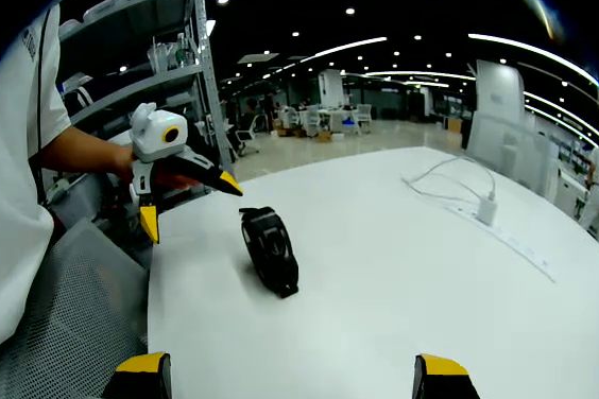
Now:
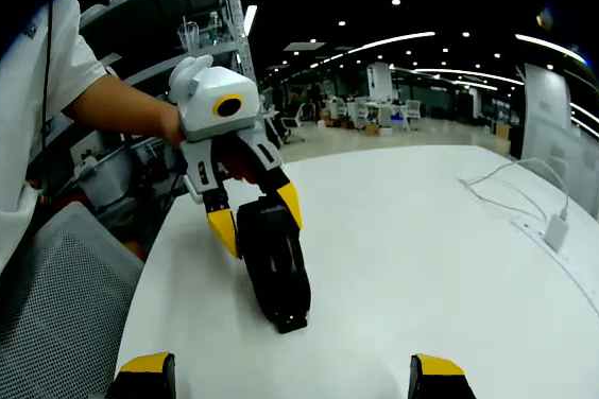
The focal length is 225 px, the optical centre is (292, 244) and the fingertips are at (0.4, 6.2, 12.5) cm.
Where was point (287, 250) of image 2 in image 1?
[282, 240]
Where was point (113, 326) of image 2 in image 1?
[127, 326]
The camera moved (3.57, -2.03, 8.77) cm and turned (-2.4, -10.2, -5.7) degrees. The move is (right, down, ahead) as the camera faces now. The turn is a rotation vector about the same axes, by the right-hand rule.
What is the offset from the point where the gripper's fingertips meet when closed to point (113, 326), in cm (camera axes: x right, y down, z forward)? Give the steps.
Same point in image 1: (127, 326)
Lens distortion: too large to triangulate
Depth by eye ≈ 20.6 cm
Right of the camera ≈ -23.1 cm
Down from the camera ≈ 10.5 cm
From the fingertips = (right, down, depth) − fingertips = (-23.1, 10.5, 20.6) − (0.4, 6.2, 12.5) = (-23.5, 4.3, 8.1) cm
Would the fingertips close on that exact spot? no
